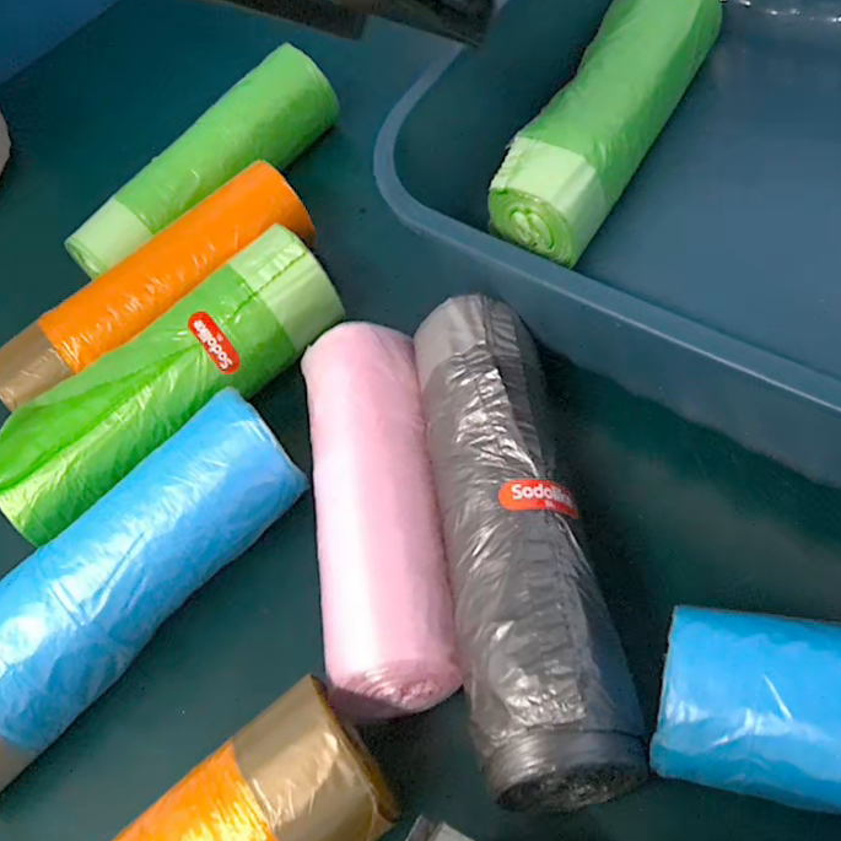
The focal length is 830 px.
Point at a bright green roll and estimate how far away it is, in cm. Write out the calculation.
Pixel: (569, 165)
Edge pixels: (569, 82), (654, 140)
Apparent size = sqrt((654 - 569)^2 + (140 - 82)^2) = 103 px
Physical size: about 4.3 cm
Distance from the camera = focal length * physical size / apparent size = 830 * 4.3 / 103 = 34.7 cm
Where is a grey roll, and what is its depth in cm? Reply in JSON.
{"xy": [553, 697], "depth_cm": 21.3}
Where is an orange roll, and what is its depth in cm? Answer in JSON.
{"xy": [160, 273], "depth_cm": 36.2}
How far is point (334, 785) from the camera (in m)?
0.22
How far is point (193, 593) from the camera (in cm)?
30.4
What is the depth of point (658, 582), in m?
0.27
